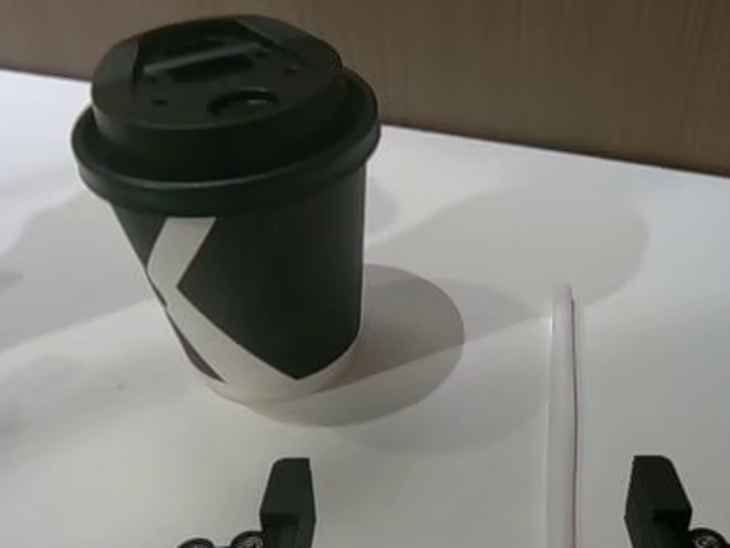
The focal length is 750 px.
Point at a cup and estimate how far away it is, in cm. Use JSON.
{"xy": [224, 138], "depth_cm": 19.0}
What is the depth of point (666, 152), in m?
0.37
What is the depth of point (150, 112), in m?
0.20
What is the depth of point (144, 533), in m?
0.23
